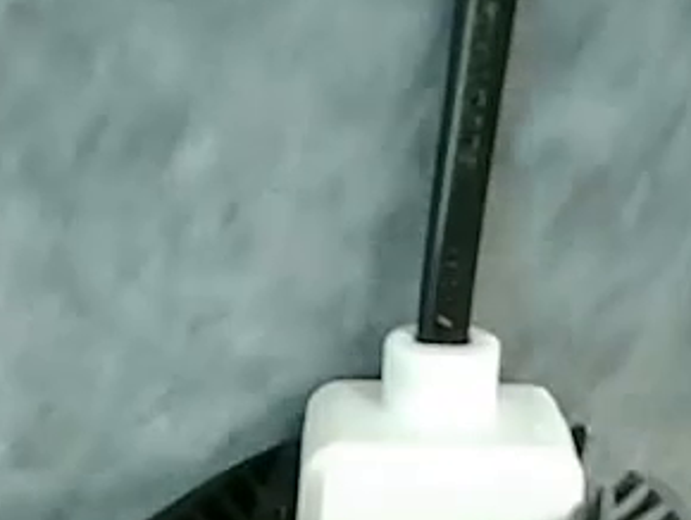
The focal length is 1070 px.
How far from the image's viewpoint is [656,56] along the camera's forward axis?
0.346ft

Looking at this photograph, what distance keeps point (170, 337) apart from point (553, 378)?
0.043 meters

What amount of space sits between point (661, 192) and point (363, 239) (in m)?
0.032

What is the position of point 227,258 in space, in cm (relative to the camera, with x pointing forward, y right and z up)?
(10.8, -1.2, 0.0)

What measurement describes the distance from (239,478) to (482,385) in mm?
29

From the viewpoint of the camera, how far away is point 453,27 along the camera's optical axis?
98 millimetres

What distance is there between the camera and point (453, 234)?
0.341 ft

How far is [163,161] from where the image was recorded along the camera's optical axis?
10.2 cm

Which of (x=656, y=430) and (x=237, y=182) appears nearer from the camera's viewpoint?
(x=237, y=182)

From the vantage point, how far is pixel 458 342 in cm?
10.8

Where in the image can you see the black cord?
[475,58]

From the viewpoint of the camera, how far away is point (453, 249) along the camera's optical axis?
10.4cm

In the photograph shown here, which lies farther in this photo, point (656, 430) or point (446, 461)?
point (656, 430)

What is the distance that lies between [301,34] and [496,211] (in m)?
0.027

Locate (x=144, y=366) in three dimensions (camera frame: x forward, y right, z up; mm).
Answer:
(112, -21, -11)

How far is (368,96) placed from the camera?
102 mm

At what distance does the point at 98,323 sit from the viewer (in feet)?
0.358
